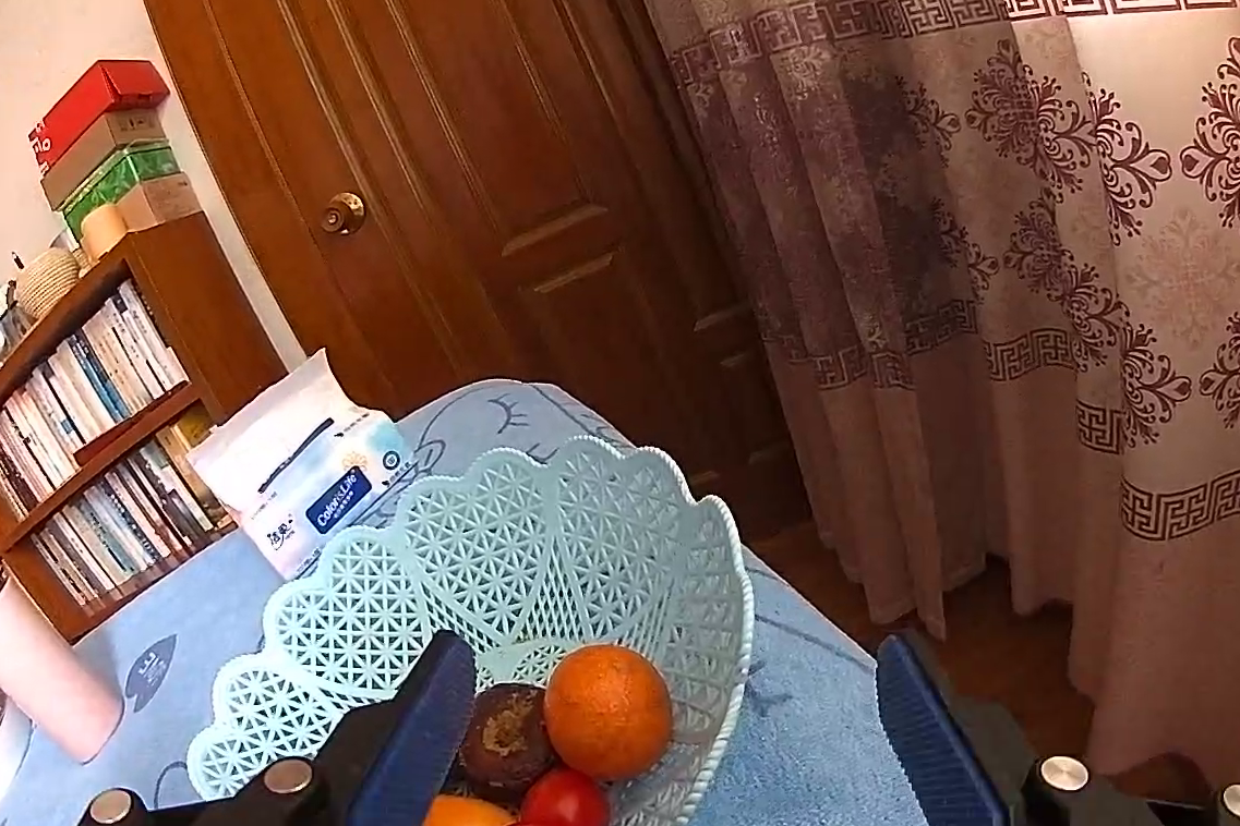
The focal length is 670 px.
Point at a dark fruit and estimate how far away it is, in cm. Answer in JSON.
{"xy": [504, 754], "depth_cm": 18.7}
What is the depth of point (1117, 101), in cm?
29.0
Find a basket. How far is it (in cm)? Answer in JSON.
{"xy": [565, 553], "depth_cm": 26.3}
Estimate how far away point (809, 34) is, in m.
0.557
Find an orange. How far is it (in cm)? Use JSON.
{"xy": [608, 700], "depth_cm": 17.2}
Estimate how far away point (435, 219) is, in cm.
102.0
